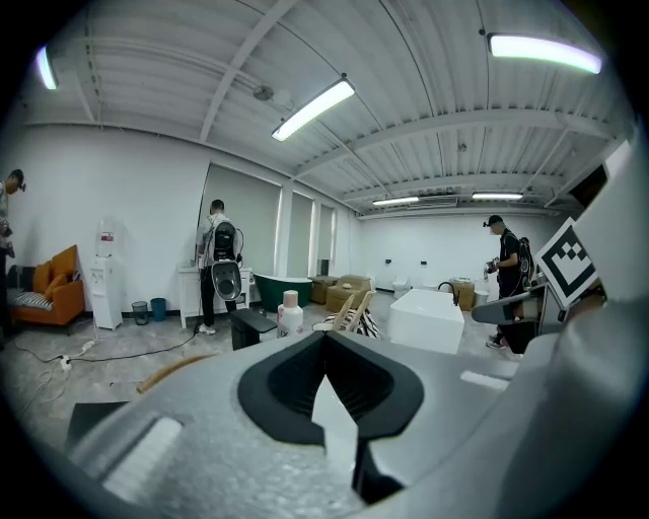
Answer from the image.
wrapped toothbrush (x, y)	not in the image
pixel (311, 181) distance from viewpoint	3.50 metres
